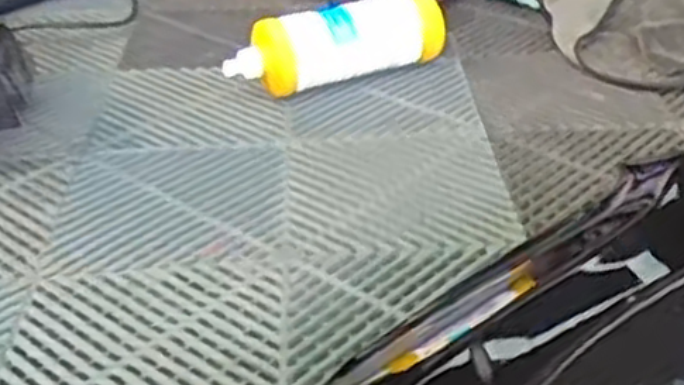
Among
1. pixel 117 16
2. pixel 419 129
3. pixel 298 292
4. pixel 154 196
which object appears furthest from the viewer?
pixel 117 16

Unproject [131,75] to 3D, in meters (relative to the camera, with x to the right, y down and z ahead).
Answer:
(-0.230, -0.129, 1.094)

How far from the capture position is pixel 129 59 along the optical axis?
1.12 m

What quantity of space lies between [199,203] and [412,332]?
0.32 meters

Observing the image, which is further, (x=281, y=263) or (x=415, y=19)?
(x=415, y=19)

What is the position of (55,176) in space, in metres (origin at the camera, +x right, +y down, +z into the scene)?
(-0.260, -0.015, 0.920)

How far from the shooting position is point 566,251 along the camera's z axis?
66.0 centimetres

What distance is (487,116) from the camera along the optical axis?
0.99 meters

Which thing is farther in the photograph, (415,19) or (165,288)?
(415,19)

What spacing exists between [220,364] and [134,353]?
0.06 meters

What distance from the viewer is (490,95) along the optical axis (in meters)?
1.03

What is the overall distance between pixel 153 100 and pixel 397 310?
1.408ft

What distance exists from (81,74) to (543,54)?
52.7 centimetres

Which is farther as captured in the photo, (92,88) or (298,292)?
(92,88)

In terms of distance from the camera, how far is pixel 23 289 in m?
0.79

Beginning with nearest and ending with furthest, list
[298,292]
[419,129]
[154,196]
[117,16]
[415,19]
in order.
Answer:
[298,292]
[154,196]
[419,129]
[415,19]
[117,16]

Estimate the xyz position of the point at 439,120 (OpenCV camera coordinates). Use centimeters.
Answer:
(9.8, -7.3, 98.7)

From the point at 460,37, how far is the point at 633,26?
8.09 inches

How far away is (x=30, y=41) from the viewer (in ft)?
3.71

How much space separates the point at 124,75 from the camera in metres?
1.09

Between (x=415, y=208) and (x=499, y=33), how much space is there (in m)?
0.42

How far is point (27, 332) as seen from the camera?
2.429 ft

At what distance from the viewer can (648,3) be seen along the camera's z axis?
1.13 meters
